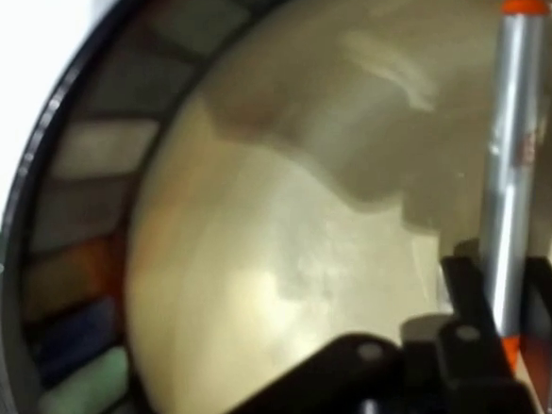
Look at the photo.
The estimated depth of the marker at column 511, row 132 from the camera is 14.5 cm.
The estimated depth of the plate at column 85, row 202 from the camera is 13.0 cm.
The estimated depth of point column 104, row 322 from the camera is 14.2 cm.
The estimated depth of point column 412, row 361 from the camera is 12.4 cm.
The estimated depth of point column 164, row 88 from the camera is 13.0 cm.
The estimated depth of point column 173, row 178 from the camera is 14.7 cm.
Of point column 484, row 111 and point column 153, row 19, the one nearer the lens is point column 153, row 19.
